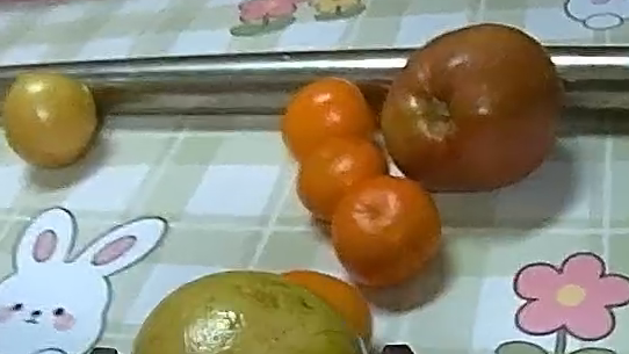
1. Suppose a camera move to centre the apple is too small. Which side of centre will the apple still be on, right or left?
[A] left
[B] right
[B] right
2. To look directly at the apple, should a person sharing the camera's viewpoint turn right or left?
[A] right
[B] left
[A] right
